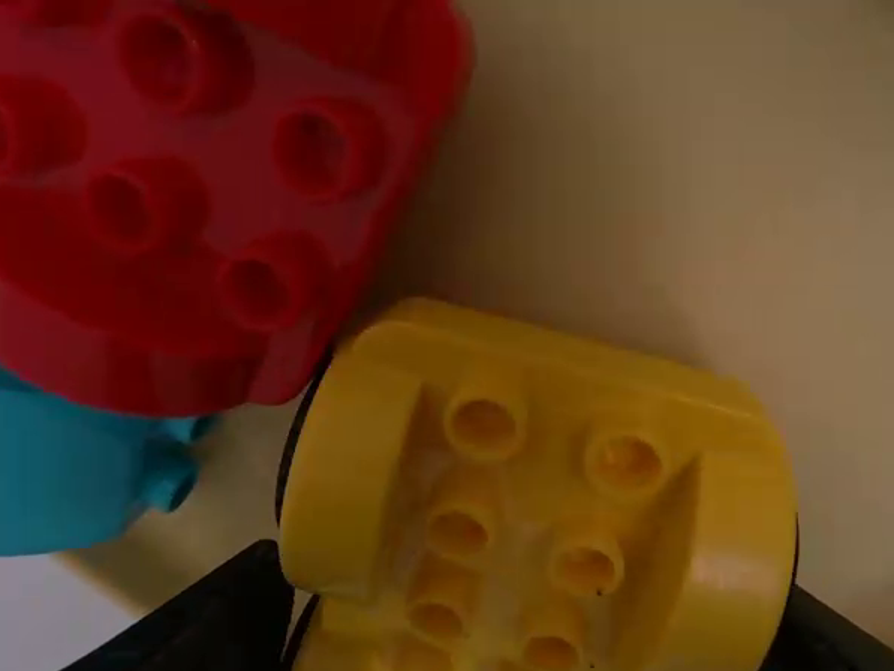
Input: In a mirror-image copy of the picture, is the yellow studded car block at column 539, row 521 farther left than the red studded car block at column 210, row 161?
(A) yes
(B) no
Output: (A) yes
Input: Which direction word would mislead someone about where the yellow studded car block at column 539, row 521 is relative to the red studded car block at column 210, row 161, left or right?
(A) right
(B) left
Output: (B) left
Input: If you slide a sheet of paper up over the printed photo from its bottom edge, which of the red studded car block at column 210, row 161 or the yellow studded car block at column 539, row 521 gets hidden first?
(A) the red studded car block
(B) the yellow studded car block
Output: (B) the yellow studded car block
